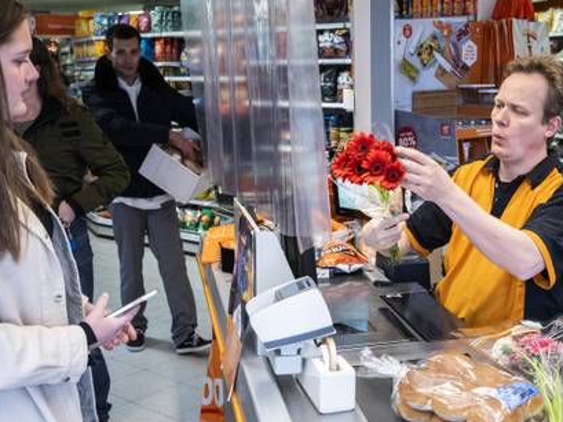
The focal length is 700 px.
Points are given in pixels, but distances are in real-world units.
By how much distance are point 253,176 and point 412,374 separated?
2.63 feet

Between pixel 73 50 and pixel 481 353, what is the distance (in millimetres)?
10928

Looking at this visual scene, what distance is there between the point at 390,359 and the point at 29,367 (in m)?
0.78

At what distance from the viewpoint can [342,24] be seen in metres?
5.72

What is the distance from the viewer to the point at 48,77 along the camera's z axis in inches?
126

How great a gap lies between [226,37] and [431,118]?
1.51 meters

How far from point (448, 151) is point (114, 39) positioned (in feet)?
7.73

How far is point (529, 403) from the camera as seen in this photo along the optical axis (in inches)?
51.2

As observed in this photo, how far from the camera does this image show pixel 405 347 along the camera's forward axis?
173 cm

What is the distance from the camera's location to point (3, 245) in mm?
1382

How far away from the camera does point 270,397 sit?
1.51 metres

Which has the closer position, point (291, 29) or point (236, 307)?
point (291, 29)

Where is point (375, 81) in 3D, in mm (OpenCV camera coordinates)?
(409, -564, 3058)

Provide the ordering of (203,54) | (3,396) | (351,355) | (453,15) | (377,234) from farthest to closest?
(453,15) → (203,54) → (377,234) → (351,355) → (3,396)

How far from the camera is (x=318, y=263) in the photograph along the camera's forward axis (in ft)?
8.03

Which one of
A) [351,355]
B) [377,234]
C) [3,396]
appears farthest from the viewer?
[377,234]

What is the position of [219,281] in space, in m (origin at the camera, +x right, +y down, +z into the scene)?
(-0.23, 0.26, 2.64)

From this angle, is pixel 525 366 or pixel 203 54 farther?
pixel 203 54

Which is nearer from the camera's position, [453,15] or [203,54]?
[203,54]

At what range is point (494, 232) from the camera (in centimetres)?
173

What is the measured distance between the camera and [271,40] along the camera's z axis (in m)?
1.63

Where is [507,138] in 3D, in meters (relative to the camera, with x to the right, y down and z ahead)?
(0.67, -0.21, 2.05)

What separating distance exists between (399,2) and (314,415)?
2.79 m
